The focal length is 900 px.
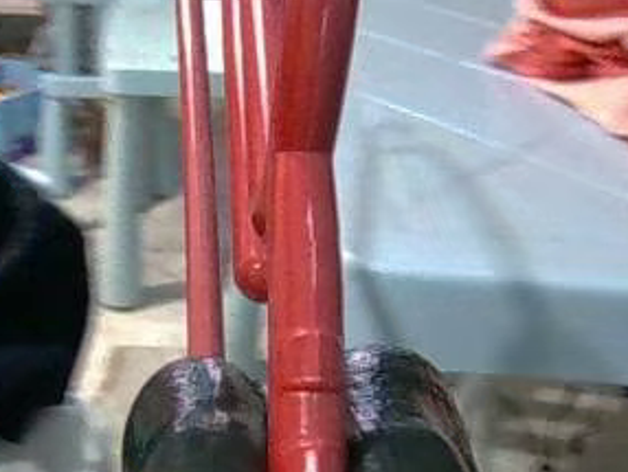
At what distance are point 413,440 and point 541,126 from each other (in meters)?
0.427

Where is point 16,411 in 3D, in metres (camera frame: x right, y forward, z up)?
(-0.136, 0.388, -0.080)

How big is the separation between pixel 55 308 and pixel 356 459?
32.7 centimetres

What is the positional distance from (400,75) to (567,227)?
0.204 meters

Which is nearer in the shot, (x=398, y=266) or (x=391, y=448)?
(x=391, y=448)

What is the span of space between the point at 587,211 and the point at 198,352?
296 millimetres

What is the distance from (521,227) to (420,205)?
0.040m

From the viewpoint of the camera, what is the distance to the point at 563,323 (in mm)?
329

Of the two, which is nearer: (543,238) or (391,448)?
(391,448)

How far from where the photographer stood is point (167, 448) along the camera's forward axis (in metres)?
0.071

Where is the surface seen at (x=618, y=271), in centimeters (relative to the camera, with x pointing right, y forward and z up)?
(11.0, 33.8, -1.4)

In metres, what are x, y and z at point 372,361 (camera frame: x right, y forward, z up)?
(0.006, 0.090, -0.013)

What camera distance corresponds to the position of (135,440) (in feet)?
0.277

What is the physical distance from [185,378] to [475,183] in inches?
12.78

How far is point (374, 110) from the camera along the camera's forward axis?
47.9cm

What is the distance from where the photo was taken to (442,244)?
1.119 ft

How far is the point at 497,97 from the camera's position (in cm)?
52.5

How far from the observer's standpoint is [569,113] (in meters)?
0.511

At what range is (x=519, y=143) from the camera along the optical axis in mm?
453

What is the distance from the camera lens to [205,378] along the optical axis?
3.41 inches
